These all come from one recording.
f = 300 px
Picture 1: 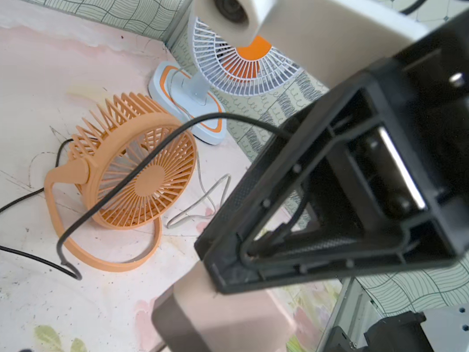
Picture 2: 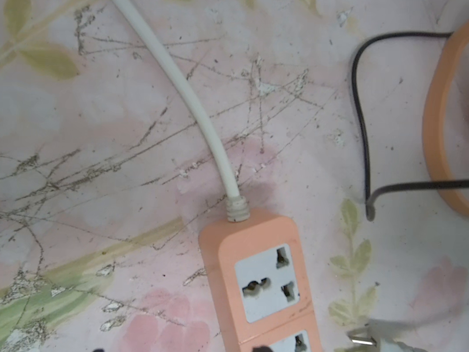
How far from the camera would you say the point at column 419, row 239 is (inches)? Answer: 10.0in.
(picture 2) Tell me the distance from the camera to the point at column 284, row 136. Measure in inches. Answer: 8.0in.
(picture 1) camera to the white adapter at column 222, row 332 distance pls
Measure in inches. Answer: 4.6in.
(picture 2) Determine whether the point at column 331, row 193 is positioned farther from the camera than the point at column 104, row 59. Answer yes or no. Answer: Yes.
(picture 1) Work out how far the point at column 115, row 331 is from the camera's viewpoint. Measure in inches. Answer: 10.5in.
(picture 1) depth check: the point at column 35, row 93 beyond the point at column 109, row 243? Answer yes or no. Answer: Yes.
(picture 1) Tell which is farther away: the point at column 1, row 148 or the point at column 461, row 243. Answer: The point at column 1, row 148.
